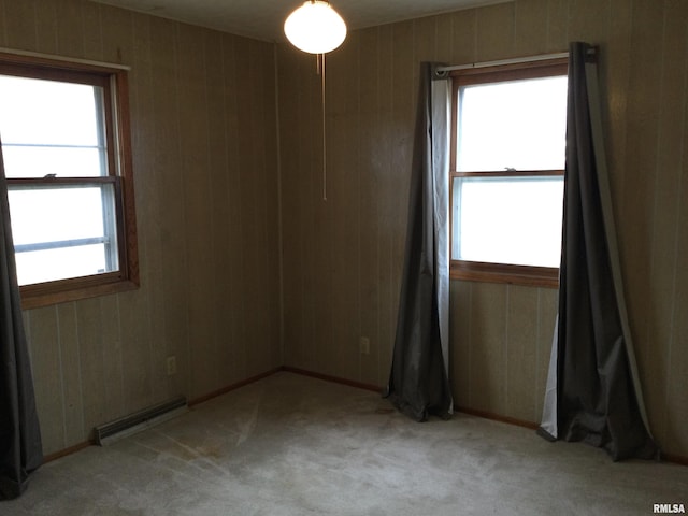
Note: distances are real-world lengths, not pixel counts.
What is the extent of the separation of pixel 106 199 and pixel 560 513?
2796 millimetres

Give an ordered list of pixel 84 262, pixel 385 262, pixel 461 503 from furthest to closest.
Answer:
pixel 385 262, pixel 84 262, pixel 461 503

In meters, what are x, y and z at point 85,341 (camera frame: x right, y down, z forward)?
(-1.39, 0.45, 3.35)

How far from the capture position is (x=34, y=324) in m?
3.12

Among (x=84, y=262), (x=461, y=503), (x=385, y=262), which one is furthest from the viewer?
(x=385, y=262)

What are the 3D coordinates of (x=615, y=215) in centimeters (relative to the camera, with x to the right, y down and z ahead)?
(139, -22, 318)

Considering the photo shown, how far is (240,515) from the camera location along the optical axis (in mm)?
2688

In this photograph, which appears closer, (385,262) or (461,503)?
(461,503)

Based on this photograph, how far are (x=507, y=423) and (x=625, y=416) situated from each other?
70 centimetres

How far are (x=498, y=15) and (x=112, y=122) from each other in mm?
2218

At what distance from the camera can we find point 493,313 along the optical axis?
3.63 metres

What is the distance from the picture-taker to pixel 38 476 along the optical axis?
3.04m

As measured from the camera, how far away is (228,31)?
13.1 ft

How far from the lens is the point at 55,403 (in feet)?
10.6

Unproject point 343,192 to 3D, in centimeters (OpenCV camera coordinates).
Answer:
(0, -44, 418)

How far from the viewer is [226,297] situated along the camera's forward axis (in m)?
4.16

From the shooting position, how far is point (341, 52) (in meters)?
4.06

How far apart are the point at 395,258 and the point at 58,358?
203 cm

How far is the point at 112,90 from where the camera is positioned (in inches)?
135

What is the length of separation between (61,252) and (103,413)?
93 centimetres

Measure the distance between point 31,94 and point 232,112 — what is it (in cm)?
129

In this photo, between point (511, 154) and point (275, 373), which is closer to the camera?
point (511, 154)

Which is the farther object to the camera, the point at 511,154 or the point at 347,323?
the point at 347,323
